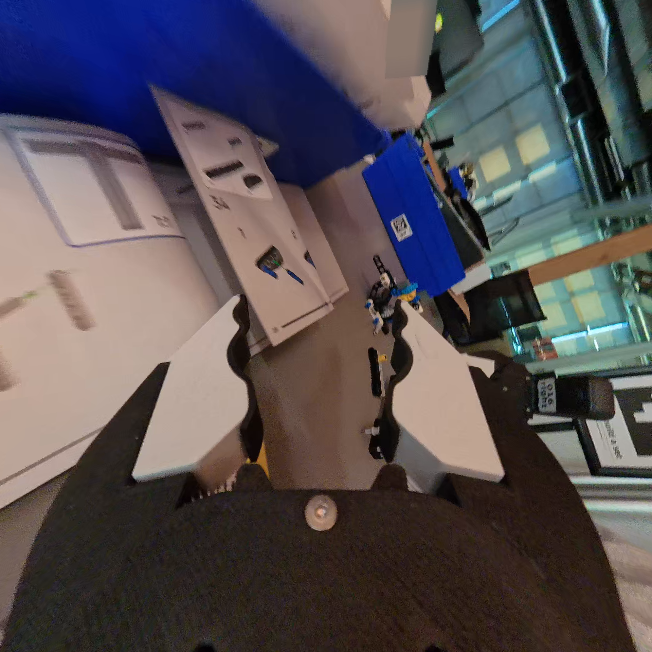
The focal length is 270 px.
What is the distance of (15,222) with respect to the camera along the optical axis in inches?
3.89

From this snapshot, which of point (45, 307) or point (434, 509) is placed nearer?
point (434, 509)

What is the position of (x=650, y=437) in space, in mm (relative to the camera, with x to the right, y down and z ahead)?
(718, 248, 606)

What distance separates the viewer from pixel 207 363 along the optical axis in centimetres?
9.0

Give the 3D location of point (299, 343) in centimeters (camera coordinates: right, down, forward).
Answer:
(-2.2, 1.5, 22.4)

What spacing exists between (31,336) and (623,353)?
4917 millimetres

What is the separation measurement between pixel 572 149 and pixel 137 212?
728.9cm

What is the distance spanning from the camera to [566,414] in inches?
11.70

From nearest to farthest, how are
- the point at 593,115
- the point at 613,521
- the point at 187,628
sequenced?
the point at 187,628 → the point at 613,521 → the point at 593,115

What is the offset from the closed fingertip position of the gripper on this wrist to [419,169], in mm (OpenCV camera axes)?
(164, -259, 326)

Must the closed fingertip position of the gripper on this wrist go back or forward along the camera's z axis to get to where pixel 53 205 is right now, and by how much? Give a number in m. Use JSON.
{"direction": "back", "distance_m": 0.046}

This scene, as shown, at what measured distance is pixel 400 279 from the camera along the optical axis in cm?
53.0

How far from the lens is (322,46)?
13.5cm

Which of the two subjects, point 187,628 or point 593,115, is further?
point 593,115

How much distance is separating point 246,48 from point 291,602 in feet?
0.57

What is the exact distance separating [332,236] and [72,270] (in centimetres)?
27.1

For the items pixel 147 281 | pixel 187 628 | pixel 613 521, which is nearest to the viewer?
pixel 187 628

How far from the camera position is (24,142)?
10.4 centimetres

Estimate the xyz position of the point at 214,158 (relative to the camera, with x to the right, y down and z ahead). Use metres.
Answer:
(-0.055, -0.083, 0.135)

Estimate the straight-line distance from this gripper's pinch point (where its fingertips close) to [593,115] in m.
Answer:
7.01

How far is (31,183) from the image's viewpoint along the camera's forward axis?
4.08 inches

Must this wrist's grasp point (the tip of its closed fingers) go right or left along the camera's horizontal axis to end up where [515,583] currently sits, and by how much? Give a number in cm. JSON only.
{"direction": "right", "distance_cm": 2.9}

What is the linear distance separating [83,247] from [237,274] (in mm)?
59

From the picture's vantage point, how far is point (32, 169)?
0.342ft

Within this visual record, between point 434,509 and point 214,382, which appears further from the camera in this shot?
point 214,382

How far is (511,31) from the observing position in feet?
15.79

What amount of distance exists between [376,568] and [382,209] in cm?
57.3
